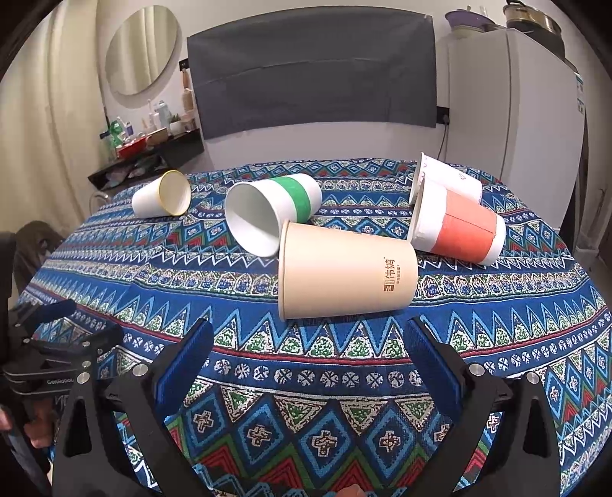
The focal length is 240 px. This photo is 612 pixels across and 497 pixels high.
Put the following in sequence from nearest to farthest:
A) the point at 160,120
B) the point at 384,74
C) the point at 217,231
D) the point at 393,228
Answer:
the point at 393,228, the point at 217,231, the point at 384,74, the point at 160,120

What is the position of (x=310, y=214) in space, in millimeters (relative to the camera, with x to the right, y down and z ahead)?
(5, -42, 249)

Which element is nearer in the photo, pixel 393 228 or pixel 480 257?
pixel 480 257

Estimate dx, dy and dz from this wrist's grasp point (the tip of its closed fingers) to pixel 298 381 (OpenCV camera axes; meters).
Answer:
(-0.005, 0.043, 0.002)

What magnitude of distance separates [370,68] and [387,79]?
3.55 inches

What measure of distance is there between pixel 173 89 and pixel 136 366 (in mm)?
1348

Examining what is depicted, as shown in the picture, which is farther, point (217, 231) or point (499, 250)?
point (217, 231)

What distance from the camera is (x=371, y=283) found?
0.135m

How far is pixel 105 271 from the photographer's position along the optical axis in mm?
239

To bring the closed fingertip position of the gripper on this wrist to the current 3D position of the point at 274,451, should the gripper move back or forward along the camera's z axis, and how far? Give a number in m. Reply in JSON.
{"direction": "back", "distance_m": 0.034}

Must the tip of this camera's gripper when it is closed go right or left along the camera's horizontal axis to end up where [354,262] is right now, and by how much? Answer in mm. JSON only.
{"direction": "right", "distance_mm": 27}

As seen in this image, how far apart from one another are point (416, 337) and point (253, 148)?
1152 mm

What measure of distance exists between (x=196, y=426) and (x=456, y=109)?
1239mm

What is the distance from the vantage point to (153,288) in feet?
0.678

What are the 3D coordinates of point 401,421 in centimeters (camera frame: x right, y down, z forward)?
(5.6, 9.7, 10.1)

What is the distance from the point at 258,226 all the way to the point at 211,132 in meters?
1.049

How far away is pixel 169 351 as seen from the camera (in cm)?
7.4

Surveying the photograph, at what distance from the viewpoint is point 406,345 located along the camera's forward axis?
0.103m

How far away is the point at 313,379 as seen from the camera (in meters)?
0.132

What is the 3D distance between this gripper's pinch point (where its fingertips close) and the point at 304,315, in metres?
0.014

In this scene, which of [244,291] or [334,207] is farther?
[334,207]

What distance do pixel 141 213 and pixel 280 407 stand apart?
0.363 meters

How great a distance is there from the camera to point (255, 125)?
97.8cm

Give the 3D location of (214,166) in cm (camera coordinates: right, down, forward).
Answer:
(-49.4, -47.5, 114.0)

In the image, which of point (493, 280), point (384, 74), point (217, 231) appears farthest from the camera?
point (384, 74)

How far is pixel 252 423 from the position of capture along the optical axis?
0.361ft

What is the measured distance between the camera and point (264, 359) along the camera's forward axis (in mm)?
146
